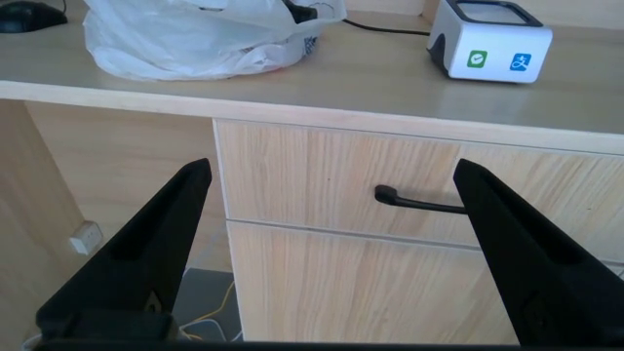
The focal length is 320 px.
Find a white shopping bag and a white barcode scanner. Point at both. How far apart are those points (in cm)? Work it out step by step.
White shopping bag: at (195, 38), depth ≈ 27.9 cm
White barcode scanner: at (490, 51), depth ≈ 32.2 cm
Gap across the image ≈ 28.6 cm
Depth gap = 32.2 - 27.9 = 4.3 cm
Total distance = √(gap across the image² + depth gap²) = √(28.6² + 4.3²) = 28.9 cm
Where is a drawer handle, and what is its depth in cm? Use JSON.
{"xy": [419, 202], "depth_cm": 32.2}
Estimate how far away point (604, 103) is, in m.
0.30
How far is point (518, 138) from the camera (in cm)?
27.5
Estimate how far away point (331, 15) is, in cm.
41.9
